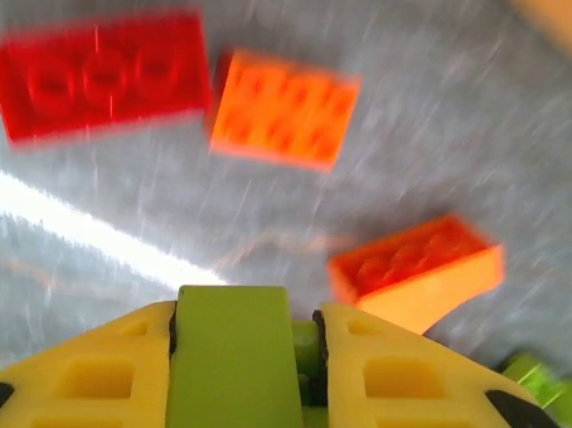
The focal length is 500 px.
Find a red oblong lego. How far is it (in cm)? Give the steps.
Pixel: (95, 76)
Endpoints: (91, 24), (105, 130)
Apparent size = √((105 − 91)² + (130 − 24)²) = 107 px
Physical size ≈ 3.2 cm
Depth = focal length × physical size ÷ apparent size = 500 × 3.2 ÷ 107 = 15.0 cm
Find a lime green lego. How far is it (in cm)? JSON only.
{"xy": [227, 382], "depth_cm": 6.8}
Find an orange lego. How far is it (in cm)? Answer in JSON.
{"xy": [284, 108], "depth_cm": 17.1}
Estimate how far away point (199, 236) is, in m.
0.200
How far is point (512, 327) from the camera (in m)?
0.263
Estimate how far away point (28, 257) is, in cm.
18.6
